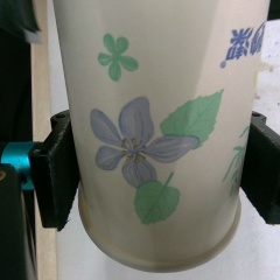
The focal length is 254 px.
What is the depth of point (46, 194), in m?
0.077
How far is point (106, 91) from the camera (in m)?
0.068
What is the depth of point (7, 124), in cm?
29.3
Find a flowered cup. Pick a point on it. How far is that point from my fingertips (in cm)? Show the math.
Where the fingertips would meet: at (155, 159), depth ~ 11.2 cm
Flowered cup: at (156, 117), depth ~ 6.8 cm
Ahead = object depth - fingertip depth = 6.8 - 11.2 = -4.4 cm
Right of the fingertips ~ -0.3 cm
Down from the fingertips ~ -1.4 cm
Total distance = sqrt(ahead**2 + right**2 + down**2) = sqrt((-4.4)**2 + (-0.3)**2 + (-1.4)**2) = 4.6 cm
